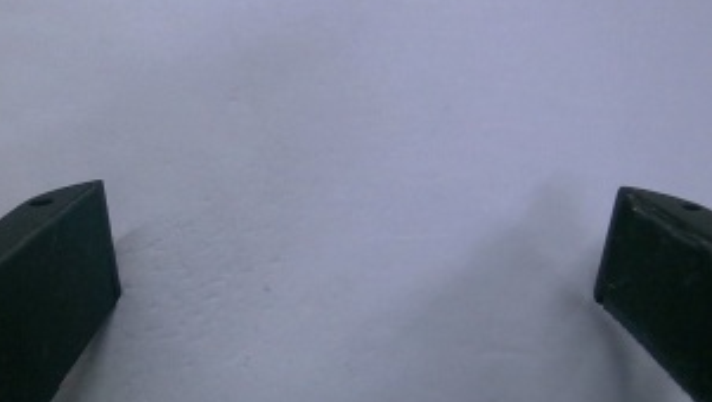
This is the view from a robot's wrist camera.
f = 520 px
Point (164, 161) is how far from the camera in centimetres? About 10.6 cm
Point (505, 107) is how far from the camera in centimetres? About 11.7 cm
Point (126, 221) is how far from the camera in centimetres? About 9.9 cm
